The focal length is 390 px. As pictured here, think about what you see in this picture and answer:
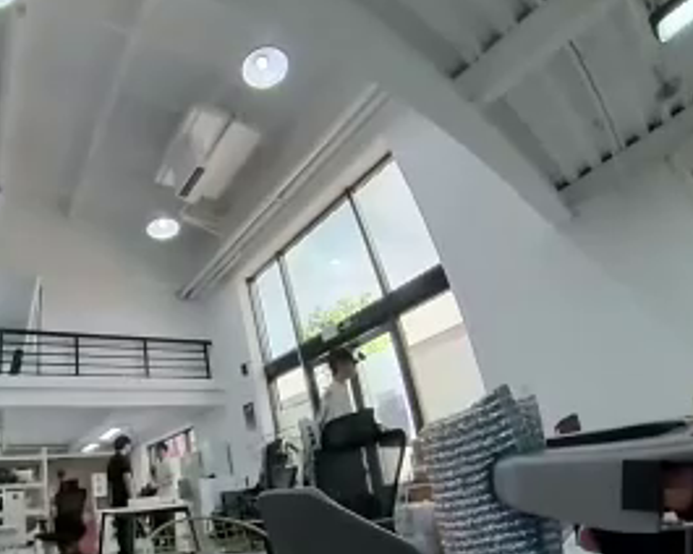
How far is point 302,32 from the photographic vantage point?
4.717 feet

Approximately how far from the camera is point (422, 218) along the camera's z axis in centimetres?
417.2

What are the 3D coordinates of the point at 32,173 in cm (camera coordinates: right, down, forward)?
(-368.4, -150.5, 387.6)

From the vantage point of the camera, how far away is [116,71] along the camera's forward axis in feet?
11.356

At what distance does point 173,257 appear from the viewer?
19.878ft

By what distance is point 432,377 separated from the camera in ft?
13.959

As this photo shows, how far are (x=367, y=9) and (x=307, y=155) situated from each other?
2966 mm

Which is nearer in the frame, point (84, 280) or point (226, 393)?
point (84, 280)

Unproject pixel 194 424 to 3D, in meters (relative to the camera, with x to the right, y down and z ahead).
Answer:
(-2.274, 2.320, 5.599)

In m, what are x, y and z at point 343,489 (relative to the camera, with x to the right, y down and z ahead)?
(0.039, 0.901, 1.599)

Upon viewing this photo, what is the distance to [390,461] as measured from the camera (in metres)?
1.604

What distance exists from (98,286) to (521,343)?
516.5 cm

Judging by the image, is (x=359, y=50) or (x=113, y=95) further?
(x=113, y=95)

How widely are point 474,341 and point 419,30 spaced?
8.568 ft

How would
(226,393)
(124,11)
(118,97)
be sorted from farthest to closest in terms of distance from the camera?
1. (226,393)
2. (118,97)
3. (124,11)

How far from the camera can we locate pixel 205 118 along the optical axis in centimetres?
423.1

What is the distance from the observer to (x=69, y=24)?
2.924 m

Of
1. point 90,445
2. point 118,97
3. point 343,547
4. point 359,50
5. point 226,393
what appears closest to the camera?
point 343,547

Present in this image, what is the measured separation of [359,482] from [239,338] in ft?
14.527

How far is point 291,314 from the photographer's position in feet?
17.951

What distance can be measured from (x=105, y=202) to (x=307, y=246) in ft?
9.327

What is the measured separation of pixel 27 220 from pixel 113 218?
124.6cm
